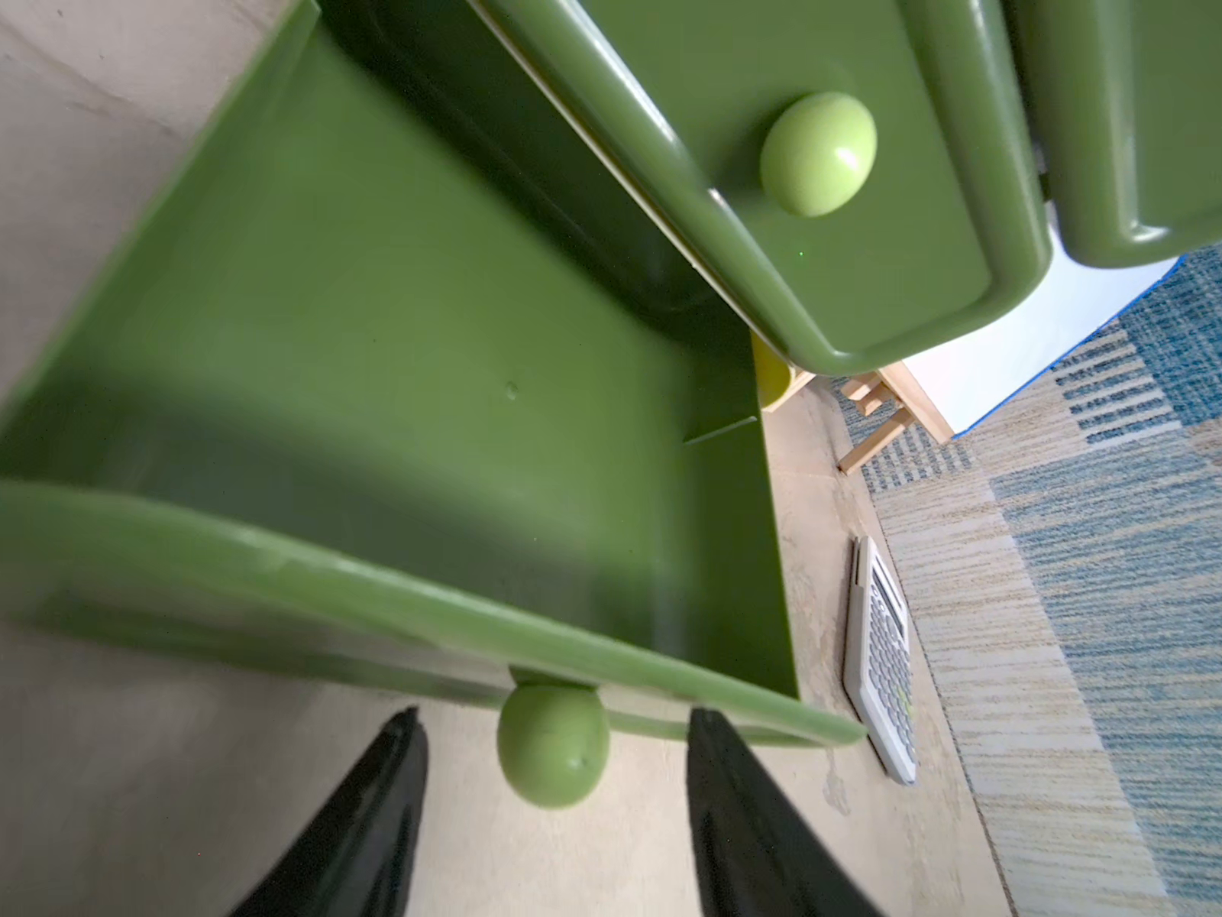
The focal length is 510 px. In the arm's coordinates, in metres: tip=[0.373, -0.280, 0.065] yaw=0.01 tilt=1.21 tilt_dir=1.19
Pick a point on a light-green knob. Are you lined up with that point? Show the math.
Light-green knob: pixel (551, 746)
Spot straight below the gripper: (564, 736)
Offset right in the image ≈ -0.001 m
Offset up in the image ≈ -0.001 m
Image right, in the arm's axes = (cos(yaw), sin(yaw)) = (cos(0.01), sin(0.01)) = (1.000, 0.010)
Image up, in the arm's axes = (-sin(yaw), cos(yaw)) = (-0.010, 1.000)
Move = offset right · image right + offset up · image up = -0.001 · (1.000, 0.010) + (-0.001) · (-0.010, 1.000) = (-0.001, -0.001) m
Target = tip + move = (0.373, -0.280) + (-0.001, -0.001) = (0.372, -0.281) m
Length of the move = √((-0.001)² + (-0.001)²) = 0.001 m
Lined up (within 0.02 m)? 0.001 < 0.02, so yes
